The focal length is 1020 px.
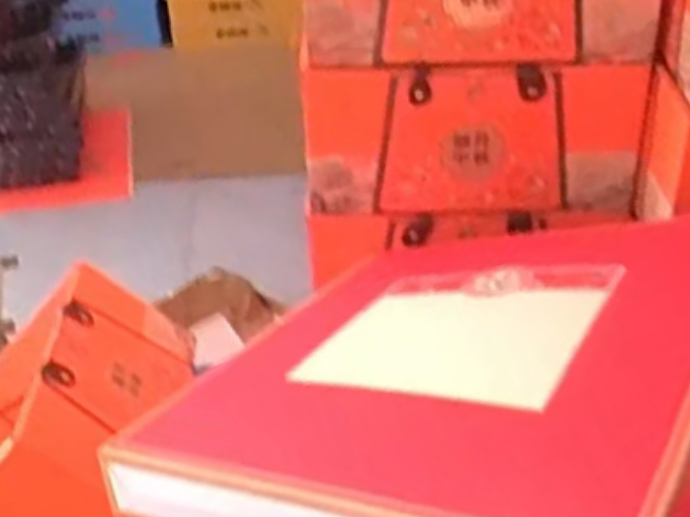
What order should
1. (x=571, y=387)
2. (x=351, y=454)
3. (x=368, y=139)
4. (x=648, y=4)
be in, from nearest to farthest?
1. (x=571, y=387)
2. (x=351, y=454)
3. (x=648, y=4)
4. (x=368, y=139)

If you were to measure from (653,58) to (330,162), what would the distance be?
1.179 feet

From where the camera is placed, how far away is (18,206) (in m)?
2.588

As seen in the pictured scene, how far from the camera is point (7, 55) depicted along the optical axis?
2467mm

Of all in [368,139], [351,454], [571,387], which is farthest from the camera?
[368,139]

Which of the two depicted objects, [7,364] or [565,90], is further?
[7,364]

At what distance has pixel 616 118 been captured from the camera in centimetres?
108.9

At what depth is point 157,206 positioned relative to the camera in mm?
2565

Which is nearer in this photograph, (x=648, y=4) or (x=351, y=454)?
(x=351, y=454)

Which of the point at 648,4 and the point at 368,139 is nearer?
the point at 648,4

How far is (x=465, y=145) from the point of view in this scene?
111.0 centimetres

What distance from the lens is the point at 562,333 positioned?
91.4 cm

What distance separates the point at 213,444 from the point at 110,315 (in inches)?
12.61

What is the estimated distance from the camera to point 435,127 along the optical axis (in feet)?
3.617

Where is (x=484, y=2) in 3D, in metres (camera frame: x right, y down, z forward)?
(0.141, -0.258, 1.014)

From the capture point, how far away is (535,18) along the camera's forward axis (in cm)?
102.2

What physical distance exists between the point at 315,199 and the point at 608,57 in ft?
1.168

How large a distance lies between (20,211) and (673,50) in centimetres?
195.9

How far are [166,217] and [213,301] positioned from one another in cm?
50.4

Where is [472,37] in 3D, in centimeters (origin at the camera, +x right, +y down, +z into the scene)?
(13.1, -22.7, 103.6)

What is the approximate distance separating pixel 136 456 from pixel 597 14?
611 mm

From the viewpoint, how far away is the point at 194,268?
253.2 centimetres

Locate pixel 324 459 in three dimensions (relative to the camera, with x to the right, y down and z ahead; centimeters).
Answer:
(-1.8, 16.8, 88.6)
